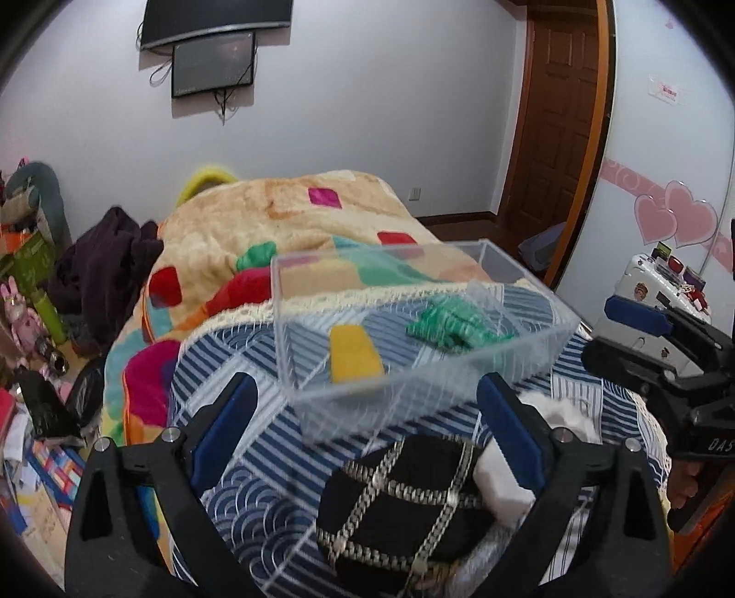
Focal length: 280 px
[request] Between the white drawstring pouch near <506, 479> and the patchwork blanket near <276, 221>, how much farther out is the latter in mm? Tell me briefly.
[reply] Looks like 493mm.
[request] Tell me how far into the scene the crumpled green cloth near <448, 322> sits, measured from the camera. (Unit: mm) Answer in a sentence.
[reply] I'd estimate 267mm.
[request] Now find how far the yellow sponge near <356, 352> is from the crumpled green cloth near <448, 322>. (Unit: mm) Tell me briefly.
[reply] Around 101mm, point to point.
